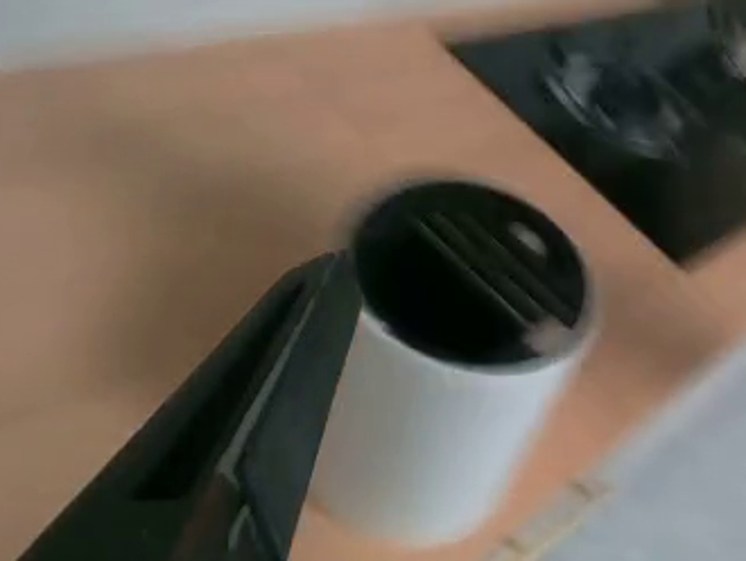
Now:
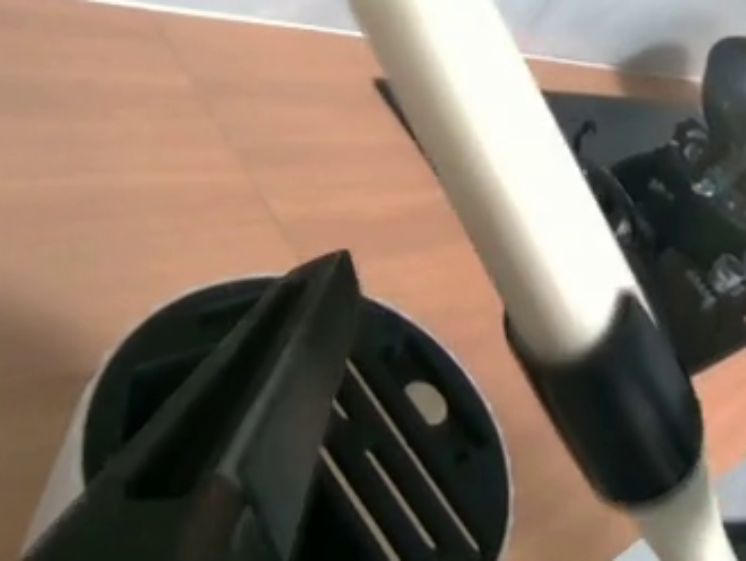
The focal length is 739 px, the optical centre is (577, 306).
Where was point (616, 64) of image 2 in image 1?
out of view
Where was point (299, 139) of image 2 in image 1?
[397, 106]
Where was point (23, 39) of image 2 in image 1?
[193, 78]
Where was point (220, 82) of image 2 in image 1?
[329, 76]
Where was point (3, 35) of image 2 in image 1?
[180, 78]
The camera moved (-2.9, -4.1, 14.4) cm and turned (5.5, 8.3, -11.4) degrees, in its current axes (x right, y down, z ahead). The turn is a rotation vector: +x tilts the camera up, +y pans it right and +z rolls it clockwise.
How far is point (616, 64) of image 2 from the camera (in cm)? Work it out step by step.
Same point in image 1: out of view, so can't triangulate
Estimated depth ≈ 109.0 cm
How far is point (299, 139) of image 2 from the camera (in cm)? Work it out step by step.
Same point in image 1: (397, 106)
Lens distortion: small
Corrected for the turn = (397, 106) rotated by (-5.5, -8.3, 11.4) degrees = (323, 131)
Disparity in x = 323 - 299 = 24 px
Pixels from centre = 323 - 577 = -254 px
Depth = (focal length * move right - pixels from centre * move ahead) / disparity = (739 * (-2.9) - (-254) * 14.4) / 24 = (-2143.1 - (-3657.6)) / 24 = 1514.5 / 24 = 63.1 cm
